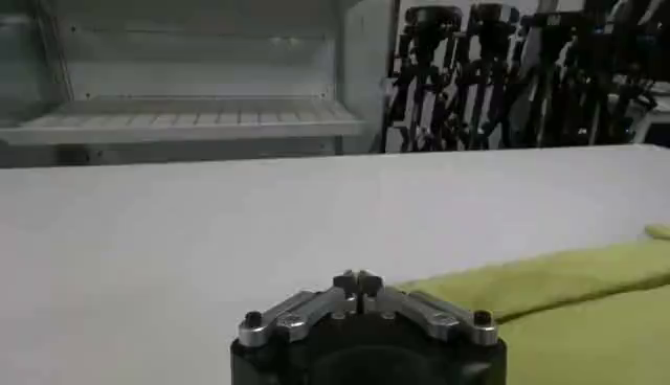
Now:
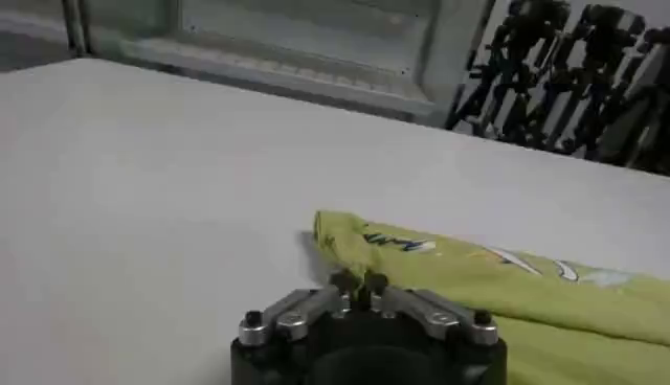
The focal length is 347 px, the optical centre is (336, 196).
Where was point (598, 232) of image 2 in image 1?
[567, 226]
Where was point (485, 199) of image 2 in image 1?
[459, 222]
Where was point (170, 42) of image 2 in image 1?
[64, 117]
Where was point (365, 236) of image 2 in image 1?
hidden
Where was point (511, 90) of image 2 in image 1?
[429, 92]
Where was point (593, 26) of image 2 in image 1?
[480, 22]
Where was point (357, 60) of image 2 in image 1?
[274, 92]
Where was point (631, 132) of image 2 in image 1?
[533, 104]
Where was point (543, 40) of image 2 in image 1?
[445, 41]
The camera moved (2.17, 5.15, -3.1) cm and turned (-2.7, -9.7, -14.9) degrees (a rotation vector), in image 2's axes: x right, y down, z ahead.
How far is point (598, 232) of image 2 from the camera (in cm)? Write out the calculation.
Match in image 1: (567, 226)
Lens distortion: small
Without the rotation = (567, 226) rotated by (2.7, 9.7, 14.9) degrees = (644, 287)
Parallax in y = 287 - 232 = 55 px
Pixels from centre = 287 - 196 = 91 px
Depth = (focal length * move down - pixels from centre * move ahead) / parallax = (347 * 5.15 - 91 * (-3.1)) / 55 = (1787.05 - (-282.1)) / 55 = 2069.15 / 55 = 37.6 cm
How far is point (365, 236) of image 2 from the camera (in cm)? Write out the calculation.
Match in image 1: hidden, so can't triangulate
Depth by eye ~ 26.7 cm
